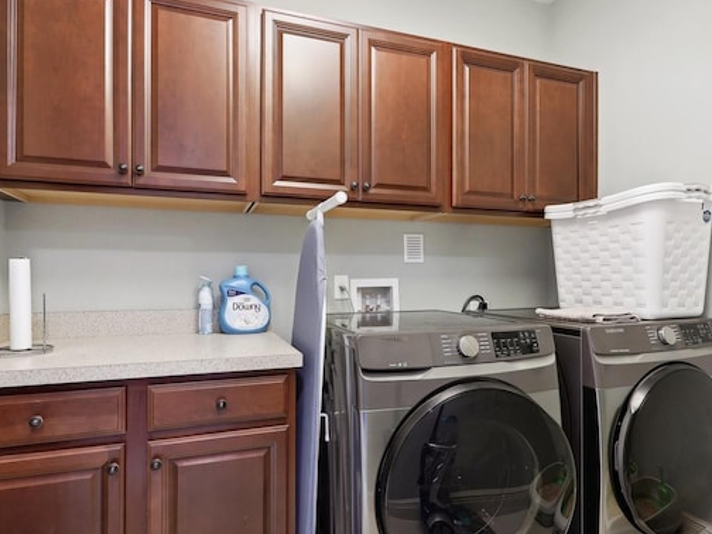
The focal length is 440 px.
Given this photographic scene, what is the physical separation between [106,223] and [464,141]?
5.15 feet

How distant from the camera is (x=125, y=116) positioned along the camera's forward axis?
1.54 meters

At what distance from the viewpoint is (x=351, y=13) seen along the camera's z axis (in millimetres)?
2232

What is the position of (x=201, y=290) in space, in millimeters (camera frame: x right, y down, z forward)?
(-665, 101, 1891)

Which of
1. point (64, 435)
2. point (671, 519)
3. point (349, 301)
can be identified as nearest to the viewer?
point (64, 435)

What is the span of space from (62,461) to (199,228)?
3.43 ft

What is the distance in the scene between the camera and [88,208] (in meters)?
1.81

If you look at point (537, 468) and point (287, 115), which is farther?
point (287, 115)

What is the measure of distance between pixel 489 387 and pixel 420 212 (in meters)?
0.93

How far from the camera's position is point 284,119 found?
5.66 feet

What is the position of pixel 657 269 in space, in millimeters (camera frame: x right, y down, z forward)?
(1135, 10, 1706)

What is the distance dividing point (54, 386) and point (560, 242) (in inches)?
81.9

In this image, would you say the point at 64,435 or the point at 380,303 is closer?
the point at 64,435

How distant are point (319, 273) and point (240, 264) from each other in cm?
66

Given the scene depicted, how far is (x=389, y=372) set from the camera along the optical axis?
132cm

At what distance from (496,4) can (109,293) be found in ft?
8.19

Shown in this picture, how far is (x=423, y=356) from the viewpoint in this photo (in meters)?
1.36

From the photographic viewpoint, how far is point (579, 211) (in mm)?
1991

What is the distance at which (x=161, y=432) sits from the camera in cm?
128

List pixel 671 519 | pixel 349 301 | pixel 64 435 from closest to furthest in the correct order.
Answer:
pixel 64 435, pixel 671 519, pixel 349 301

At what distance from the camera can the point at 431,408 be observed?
130 cm

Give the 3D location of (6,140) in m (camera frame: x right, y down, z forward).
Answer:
(-1.12, -0.40, 1.40)

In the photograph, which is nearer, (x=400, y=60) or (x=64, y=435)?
(x=64, y=435)
